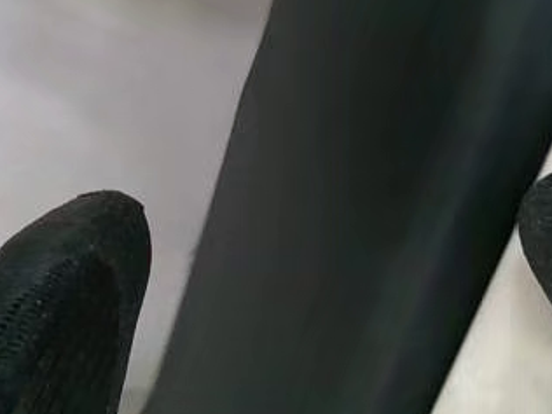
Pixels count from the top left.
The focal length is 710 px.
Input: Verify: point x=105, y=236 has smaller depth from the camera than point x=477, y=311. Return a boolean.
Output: true
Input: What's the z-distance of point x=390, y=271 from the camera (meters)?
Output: approximately 0.133 m
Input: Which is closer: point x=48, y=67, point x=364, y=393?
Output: point x=364, y=393
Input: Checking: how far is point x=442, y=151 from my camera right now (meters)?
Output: approximately 0.121 m
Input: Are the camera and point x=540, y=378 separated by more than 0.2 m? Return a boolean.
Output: false
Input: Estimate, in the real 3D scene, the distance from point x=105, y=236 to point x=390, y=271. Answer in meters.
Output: approximately 0.062 m
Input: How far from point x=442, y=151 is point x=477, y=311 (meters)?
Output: approximately 0.028 m
